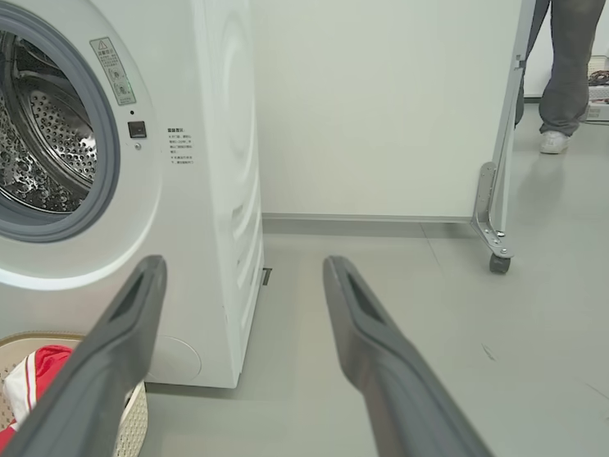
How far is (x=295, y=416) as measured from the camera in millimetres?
620

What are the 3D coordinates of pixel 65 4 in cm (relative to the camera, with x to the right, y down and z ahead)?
(-26.0, -24.7, 41.5)

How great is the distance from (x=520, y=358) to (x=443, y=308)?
0.169 metres

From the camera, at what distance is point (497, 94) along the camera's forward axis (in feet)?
3.351

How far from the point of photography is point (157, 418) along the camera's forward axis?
59.6 cm

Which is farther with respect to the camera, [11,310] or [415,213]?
[415,213]

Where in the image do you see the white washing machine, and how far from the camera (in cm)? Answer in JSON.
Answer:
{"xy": [205, 183], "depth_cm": 47.9}

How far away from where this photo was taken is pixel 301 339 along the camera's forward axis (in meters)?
0.793

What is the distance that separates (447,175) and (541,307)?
37.2 cm

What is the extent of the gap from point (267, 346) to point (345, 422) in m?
0.211

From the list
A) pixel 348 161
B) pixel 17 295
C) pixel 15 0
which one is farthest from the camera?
pixel 348 161

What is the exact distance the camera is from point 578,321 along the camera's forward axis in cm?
86.4

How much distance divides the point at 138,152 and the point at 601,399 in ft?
2.550

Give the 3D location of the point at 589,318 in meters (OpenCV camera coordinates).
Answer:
(0.544, 0.177, 0.870)

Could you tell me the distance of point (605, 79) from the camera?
10.408 feet

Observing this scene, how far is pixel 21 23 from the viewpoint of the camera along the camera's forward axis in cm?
41.8

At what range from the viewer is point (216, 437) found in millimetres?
574

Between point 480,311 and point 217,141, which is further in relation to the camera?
point 480,311
